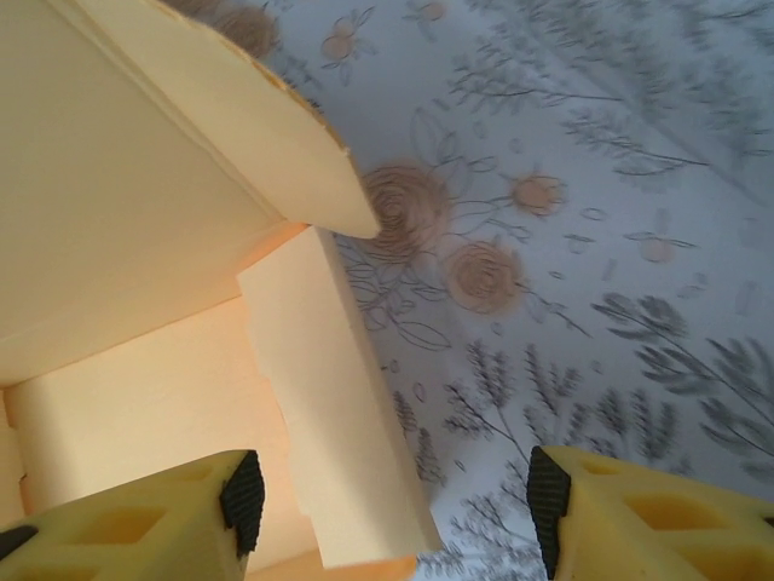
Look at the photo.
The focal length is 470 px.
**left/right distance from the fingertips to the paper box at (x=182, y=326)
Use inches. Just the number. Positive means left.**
3.3

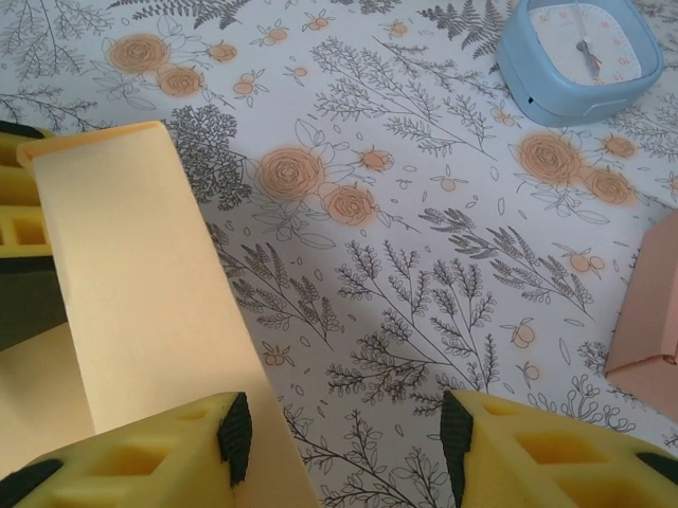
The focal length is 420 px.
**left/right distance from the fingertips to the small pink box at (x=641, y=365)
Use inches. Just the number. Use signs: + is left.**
-5.4

